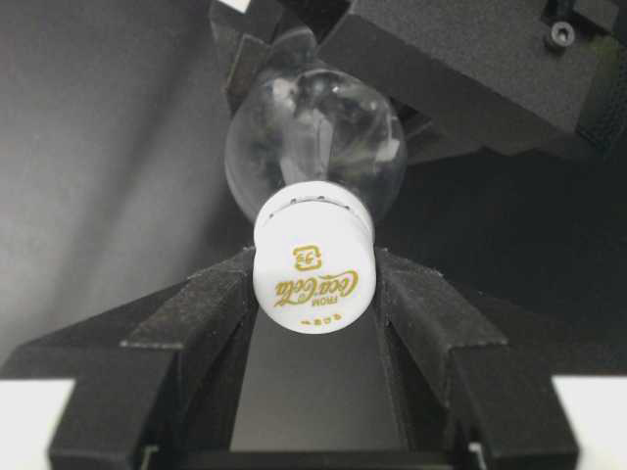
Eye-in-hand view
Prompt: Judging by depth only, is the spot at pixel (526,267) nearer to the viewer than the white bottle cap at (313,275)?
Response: no

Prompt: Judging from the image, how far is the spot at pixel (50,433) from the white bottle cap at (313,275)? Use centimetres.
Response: 7.4 cm

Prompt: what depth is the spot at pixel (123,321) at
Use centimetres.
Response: 10.0 cm

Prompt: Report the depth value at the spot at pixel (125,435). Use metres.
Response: 0.078 m

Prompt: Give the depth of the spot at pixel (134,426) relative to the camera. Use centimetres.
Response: 7.8 cm

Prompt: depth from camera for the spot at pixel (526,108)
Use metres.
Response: 0.136 m

